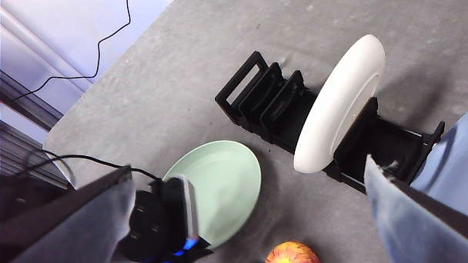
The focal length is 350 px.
need to line the fingers up with the apple near 291,258, which way, left or right?
Answer:
right
What advance is still needed to bring the fingertips level with the apple near 291,258?
Answer:
8.1 inches
How big a vertical shift, in the tool frame, aims the gripper at the apple near 291,258?
Answer:
down 9.6 inches
